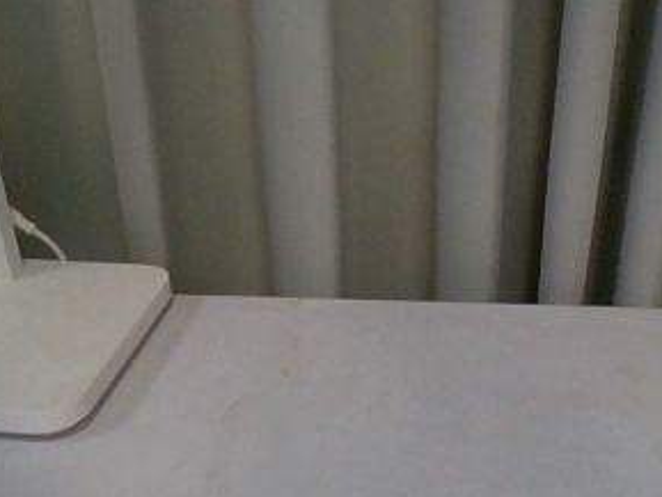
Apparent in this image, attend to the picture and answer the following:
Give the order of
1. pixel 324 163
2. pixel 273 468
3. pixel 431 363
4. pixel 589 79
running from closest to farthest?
pixel 273 468 → pixel 431 363 → pixel 589 79 → pixel 324 163

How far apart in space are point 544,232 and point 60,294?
296mm

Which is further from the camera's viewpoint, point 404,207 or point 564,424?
point 404,207

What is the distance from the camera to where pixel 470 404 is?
437 mm

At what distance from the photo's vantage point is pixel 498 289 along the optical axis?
1.915 feet

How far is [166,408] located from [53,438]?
2.13 inches

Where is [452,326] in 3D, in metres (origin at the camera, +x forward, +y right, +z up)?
(0.509, 0.068, -0.044)

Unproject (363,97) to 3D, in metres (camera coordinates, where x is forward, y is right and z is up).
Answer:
(0.554, 0.019, 0.087)

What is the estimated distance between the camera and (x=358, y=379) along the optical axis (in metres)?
0.461

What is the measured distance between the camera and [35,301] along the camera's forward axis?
19.98 inches

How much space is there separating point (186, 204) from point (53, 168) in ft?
0.297

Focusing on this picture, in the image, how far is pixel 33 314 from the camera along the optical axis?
0.493 metres

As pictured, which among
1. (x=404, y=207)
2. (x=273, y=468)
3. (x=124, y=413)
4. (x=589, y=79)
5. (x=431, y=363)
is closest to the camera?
(x=273, y=468)

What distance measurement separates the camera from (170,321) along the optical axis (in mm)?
526

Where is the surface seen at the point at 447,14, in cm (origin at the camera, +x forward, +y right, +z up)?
(51.7, 6.4, 12.6)

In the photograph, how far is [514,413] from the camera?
428 mm

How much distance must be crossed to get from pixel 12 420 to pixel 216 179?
225 mm

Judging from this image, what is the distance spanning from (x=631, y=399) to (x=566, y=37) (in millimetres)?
201

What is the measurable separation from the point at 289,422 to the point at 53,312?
0.505 ft

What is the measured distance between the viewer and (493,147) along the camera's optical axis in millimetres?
535

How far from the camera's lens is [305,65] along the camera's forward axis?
0.527m

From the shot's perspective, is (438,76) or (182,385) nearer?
(182,385)

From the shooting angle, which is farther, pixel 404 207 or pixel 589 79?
pixel 404 207
